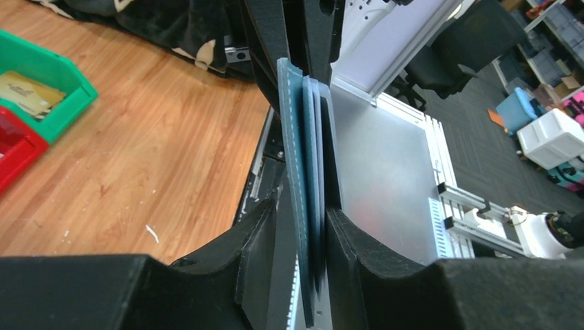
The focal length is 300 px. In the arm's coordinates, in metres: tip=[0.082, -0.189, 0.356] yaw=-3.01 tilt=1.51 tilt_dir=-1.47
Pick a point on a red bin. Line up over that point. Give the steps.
Red bin: at (23, 144)
Going straight down, the gripper lands at: (194, 316)
Gap right in the picture ≈ -0.271 m
Gap up in the picture ≈ 0.177 m
Picture right, in the arm's axes = (cos(yaw), sin(yaw)) = (cos(-3.01), sin(-3.01)) = (-0.991, -0.131)
Picture up, in the arm's axes = (-sin(yaw), cos(yaw)) = (0.131, -0.991)
Move = gap right × picture right + gap up × picture up = -0.271 × (-0.991, -0.131) + 0.177 × (0.131, -0.991) = (0.292, -0.140) m
New position = tip + move = (0.082, -0.189) + (0.292, -0.140) = (0.374, -0.329) m
Length of the move = √(0.292² + (-0.140)²) = 0.324 m
Lined up already (within 0.02 m)? 0.324 ≥ 0.02, so no
